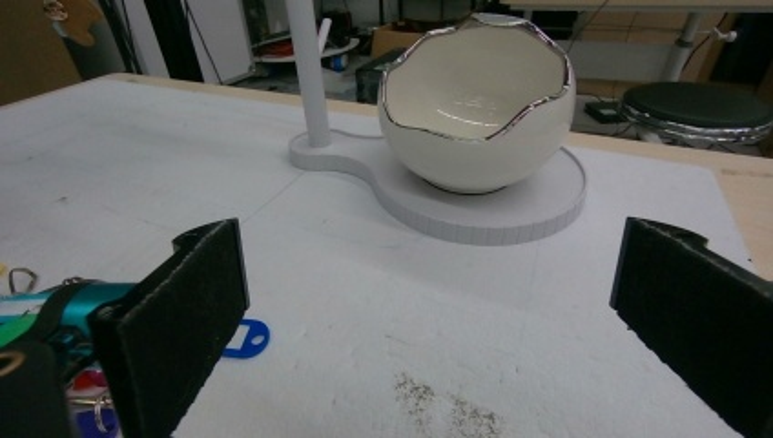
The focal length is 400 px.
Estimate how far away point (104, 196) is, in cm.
32.9
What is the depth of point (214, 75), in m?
2.241
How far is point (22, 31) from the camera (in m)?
1.520
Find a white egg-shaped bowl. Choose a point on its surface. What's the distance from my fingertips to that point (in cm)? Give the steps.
Where the fingertips would meet: at (417, 241), depth ~ 11.2 cm
White egg-shaped bowl: at (476, 93), depth ~ 31.7 cm
Ahead = object depth - fingertip depth = 31.7 - 11.2 = 20.5 cm
Right of the fingertips ~ 6.4 cm
Down from the fingertips ~ -10.6 cm
Total distance = sqrt(ahead**2 + right**2 + down**2) = sqrt(20.5**2 + 6.4**2 + (-10.6)**2) = 23.9 cm
